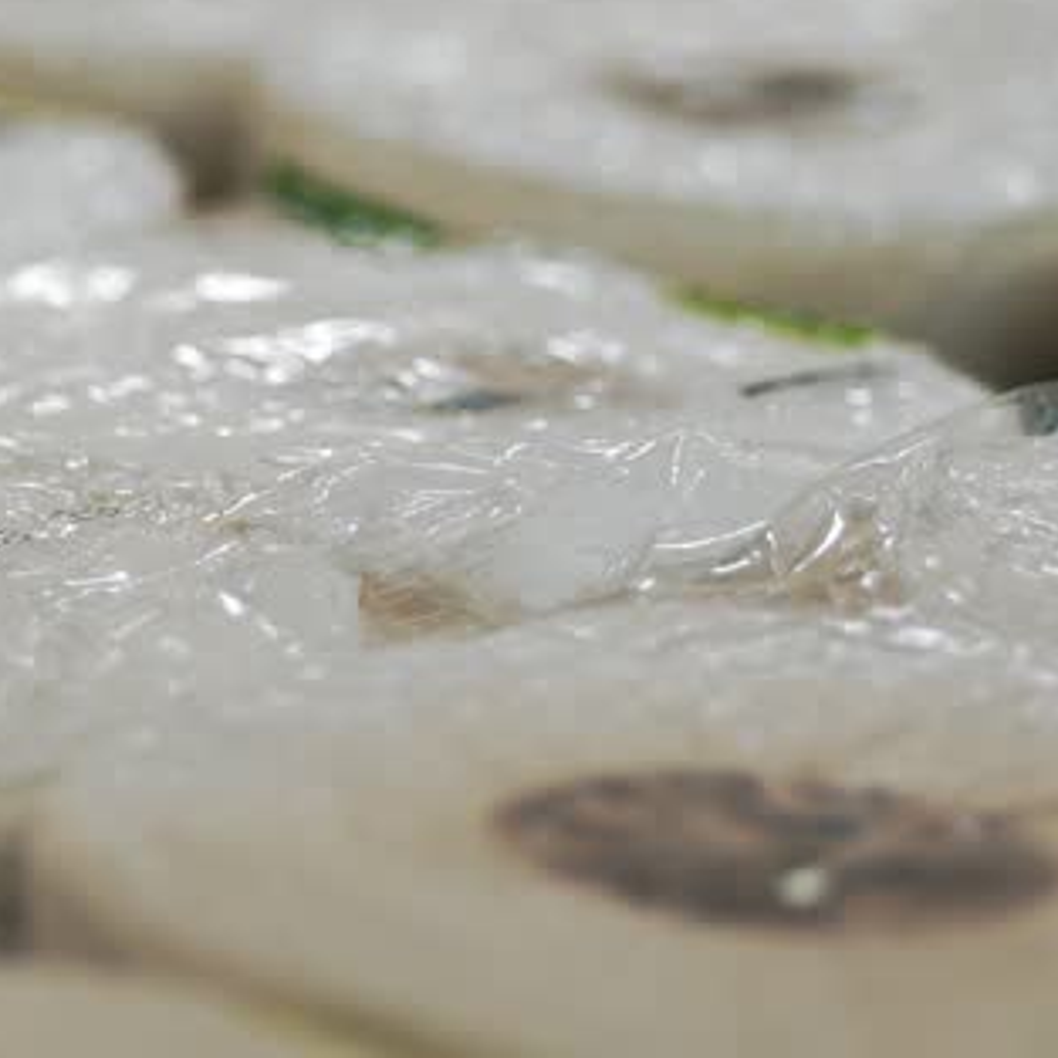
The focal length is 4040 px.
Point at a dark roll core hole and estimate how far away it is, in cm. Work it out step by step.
Position in the image: (779, 850)
Edge pixels: (495, 823), (1056, 877)
Size in pixels = √((1056 - 495)² + (877 - 823)²) = 564 px
Actual size ≈ 3.9 cm
Distance = focal length × actual size / size in pixels = 4040 × 3.9 / 564 = 27.9 cm
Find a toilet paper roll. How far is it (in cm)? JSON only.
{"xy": [309, 407], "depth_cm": 35.6}
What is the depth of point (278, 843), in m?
0.278
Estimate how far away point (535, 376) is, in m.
0.366
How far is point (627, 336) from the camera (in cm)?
37.3
